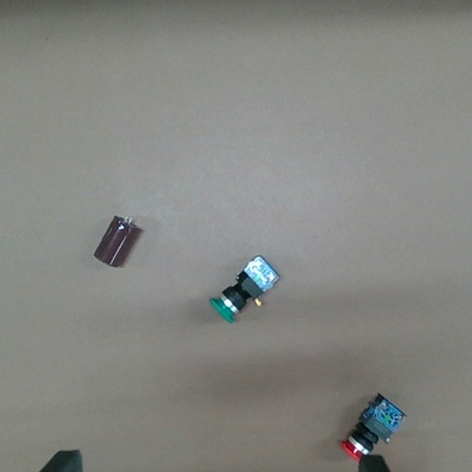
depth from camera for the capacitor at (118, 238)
I'd say 51.4 centimeters.
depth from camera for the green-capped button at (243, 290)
I'd say 52.0 centimeters.
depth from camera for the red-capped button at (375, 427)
I'd say 53.6 centimeters.
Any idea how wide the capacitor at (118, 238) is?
Roughly 3.5 centimeters.
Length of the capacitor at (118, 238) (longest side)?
Maybe 5.5 centimeters.
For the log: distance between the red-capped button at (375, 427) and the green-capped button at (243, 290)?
Roughly 21.8 centimeters in a straight line.
